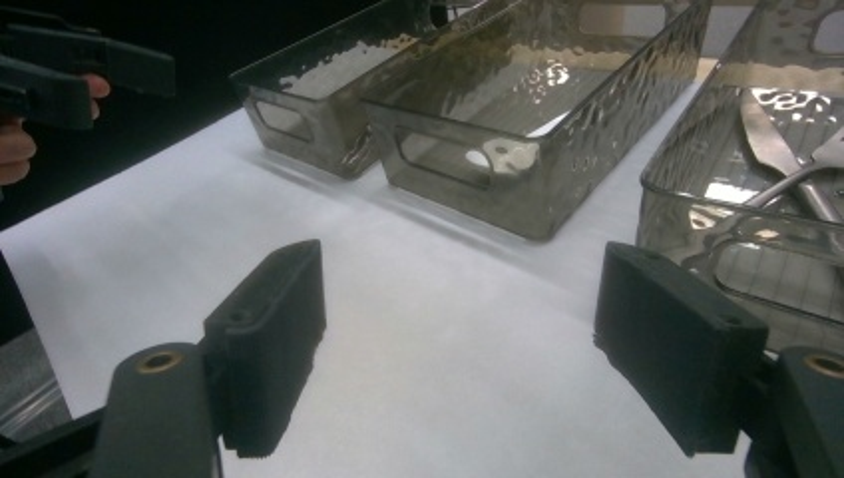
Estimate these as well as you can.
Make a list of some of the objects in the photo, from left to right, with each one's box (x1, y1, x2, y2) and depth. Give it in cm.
1. gray transparent plastic bin: [231, 0, 436, 179]; 34.2 cm
2. gray transparent plastic bin: [362, 0, 709, 241]; 39.9 cm
3. gray transparent plastic bin: [637, 0, 844, 353]; 17.1 cm
4. silver metal utensil: [740, 90, 844, 223]; 29.3 cm

